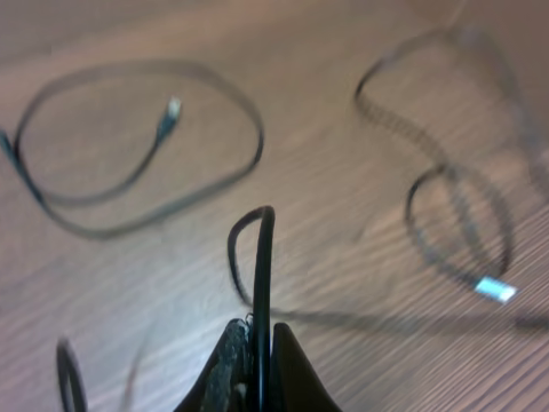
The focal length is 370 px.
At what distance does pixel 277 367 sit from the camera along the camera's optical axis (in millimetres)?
69

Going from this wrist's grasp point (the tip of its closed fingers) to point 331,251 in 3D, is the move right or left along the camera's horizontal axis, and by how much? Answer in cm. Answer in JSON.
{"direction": "right", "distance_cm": 5.4}

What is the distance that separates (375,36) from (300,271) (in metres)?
0.318

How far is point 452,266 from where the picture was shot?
345 mm

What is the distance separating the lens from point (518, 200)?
37.6 centimetres

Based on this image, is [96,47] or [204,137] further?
[96,47]

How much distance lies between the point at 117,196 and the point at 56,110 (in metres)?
0.132

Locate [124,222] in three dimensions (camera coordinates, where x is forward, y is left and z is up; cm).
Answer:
(34.7, 14.2, -1.6)

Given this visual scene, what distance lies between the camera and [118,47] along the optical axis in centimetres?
43.7

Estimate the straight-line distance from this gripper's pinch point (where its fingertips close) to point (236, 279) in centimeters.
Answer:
23.9

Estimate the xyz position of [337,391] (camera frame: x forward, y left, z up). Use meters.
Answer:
(0.297, -0.051, -0.149)

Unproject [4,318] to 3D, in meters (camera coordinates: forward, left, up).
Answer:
(0.306, 0.228, -0.095)

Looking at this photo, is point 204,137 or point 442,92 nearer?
point 204,137

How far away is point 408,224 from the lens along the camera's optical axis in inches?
14.16

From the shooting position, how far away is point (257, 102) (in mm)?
412

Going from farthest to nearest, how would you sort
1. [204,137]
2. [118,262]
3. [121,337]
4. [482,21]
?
[482,21] > [204,137] > [118,262] > [121,337]

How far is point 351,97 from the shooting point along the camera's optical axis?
0.422m

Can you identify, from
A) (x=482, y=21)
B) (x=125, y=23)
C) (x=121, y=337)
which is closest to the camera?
(x=121, y=337)

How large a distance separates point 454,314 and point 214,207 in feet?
0.777

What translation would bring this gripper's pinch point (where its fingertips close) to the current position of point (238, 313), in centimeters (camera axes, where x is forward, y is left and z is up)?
(22.3, 2.9, -5.7)

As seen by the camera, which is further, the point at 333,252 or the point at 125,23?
the point at 125,23

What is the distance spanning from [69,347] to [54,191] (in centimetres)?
14.9

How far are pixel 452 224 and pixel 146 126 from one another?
0.326 m

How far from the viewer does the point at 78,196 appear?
13.98 inches

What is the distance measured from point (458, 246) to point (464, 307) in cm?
5.6

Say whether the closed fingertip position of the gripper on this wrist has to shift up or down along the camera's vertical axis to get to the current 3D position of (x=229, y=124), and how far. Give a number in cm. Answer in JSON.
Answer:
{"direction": "up", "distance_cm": 12.2}

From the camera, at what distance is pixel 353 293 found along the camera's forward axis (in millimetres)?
330
